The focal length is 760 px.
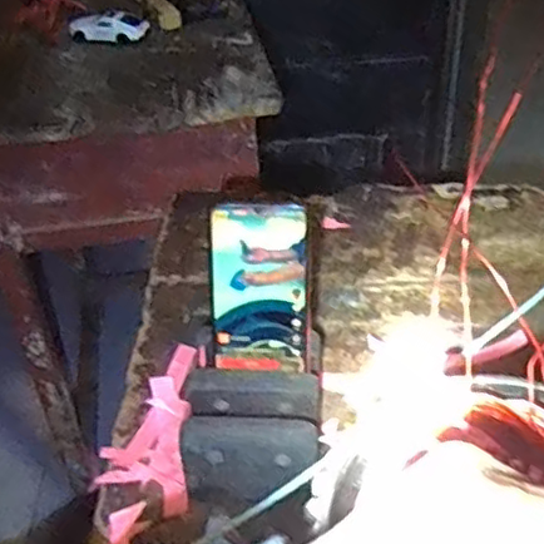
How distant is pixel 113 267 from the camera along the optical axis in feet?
5.073

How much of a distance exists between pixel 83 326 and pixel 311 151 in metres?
0.611

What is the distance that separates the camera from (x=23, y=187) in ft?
2.932

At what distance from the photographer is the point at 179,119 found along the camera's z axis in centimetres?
82.0

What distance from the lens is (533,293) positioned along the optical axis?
74.7 cm

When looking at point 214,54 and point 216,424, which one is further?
point 214,54

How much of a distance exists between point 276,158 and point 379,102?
0.205 metres

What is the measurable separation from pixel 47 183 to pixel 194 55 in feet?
0.795

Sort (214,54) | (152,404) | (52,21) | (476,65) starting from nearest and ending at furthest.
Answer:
(152,404) → (214,54) → (52,21) → (476,65)

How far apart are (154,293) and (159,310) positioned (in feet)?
0.058

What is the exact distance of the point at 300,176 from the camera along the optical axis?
135.6 centimetres

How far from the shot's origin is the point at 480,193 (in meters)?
0.868

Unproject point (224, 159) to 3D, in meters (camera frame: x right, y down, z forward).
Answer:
(-0.056, -0.133, 0.889)

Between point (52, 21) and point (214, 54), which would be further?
point (52, 21)

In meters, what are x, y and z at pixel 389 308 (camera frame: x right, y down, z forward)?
(0.115, 0.036, 0.751)

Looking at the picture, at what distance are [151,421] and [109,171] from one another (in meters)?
0.349

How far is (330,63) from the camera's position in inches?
51.66

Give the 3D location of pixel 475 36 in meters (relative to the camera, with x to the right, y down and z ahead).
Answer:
(0.328, -0.378, 1.214)

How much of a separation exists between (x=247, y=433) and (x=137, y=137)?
41.4 cm

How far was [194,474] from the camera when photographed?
1.864 ft

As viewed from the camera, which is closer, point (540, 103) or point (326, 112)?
point (326, 112)

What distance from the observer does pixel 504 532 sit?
0.732 feet

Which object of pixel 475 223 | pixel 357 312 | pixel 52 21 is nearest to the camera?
pixel 357 312
